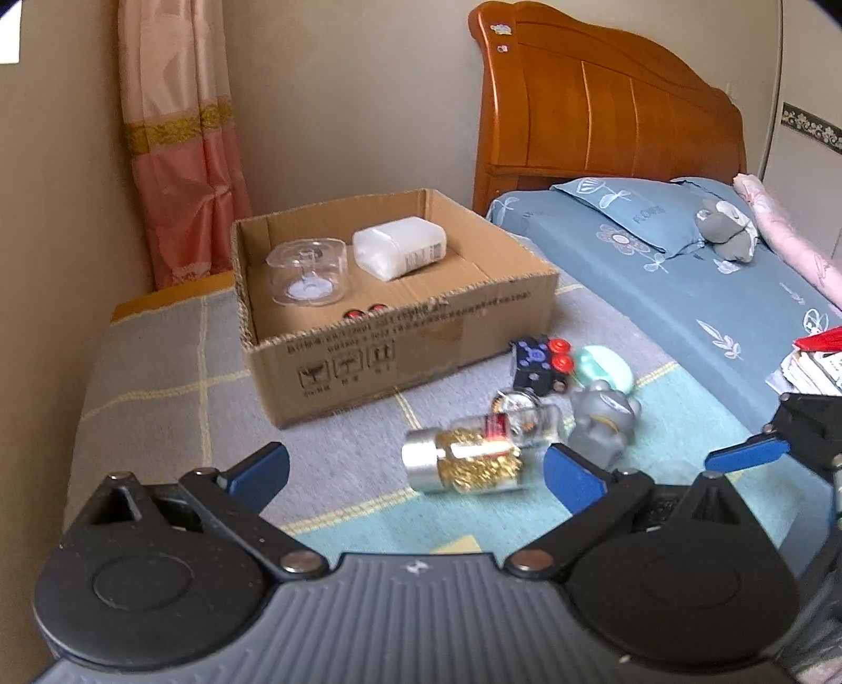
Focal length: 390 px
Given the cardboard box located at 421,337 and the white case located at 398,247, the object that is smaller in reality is the white case.
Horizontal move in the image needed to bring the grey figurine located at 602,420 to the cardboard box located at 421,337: left.
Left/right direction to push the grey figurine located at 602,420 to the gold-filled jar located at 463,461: left.
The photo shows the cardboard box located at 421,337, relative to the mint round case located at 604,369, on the left.
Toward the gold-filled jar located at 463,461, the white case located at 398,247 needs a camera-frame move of 4.5 cm to the right, 17.0 cm down and 17.4 cm back.
